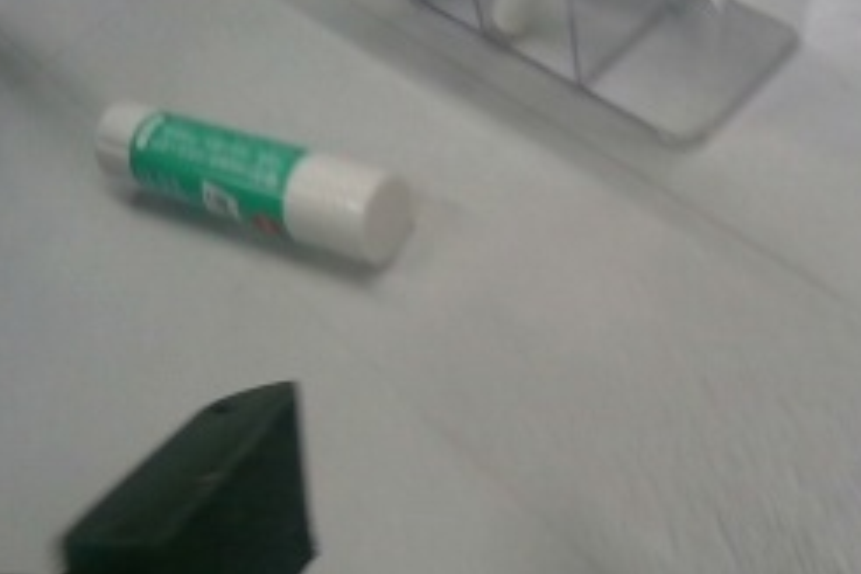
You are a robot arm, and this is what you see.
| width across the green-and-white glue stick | 0.9 in |
